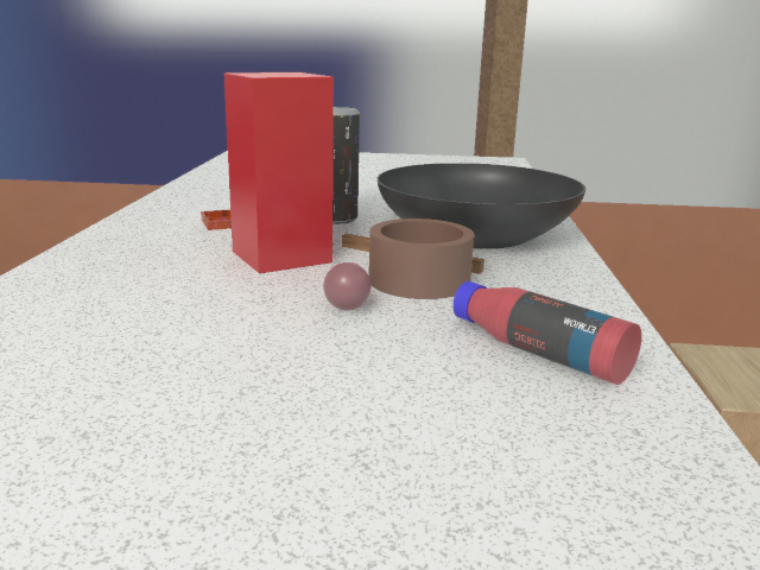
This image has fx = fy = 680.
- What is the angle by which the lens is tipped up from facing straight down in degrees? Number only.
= 70
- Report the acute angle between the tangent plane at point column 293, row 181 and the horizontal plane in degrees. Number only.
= 90
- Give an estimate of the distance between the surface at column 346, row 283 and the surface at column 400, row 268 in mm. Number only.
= 66
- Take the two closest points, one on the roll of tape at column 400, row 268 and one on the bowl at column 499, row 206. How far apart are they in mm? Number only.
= 24
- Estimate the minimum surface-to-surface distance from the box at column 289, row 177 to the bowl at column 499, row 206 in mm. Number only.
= 83
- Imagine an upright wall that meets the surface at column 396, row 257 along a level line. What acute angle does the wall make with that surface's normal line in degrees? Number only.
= 90
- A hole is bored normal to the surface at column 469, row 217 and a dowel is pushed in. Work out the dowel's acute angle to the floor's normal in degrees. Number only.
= 62
